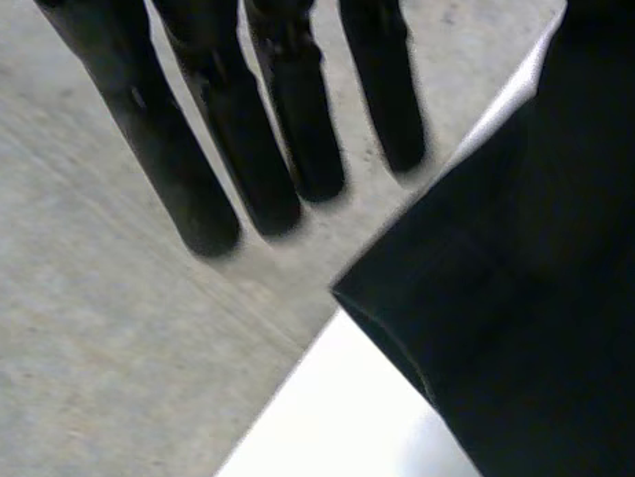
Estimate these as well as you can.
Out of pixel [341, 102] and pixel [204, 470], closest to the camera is pixel [204, 470].
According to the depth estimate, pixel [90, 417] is 475 mm from the camera.
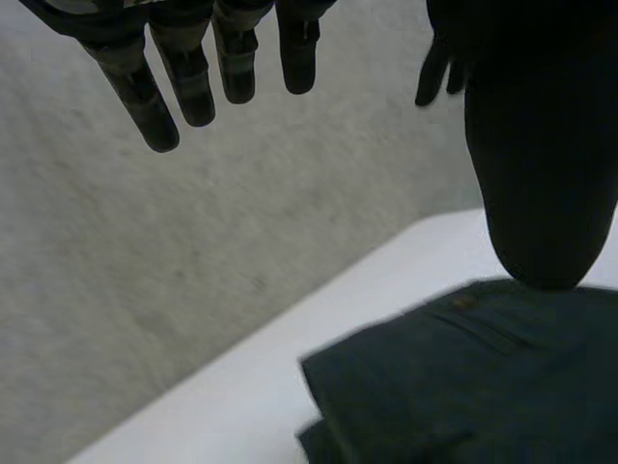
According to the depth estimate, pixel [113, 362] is 541 mm from the camera.
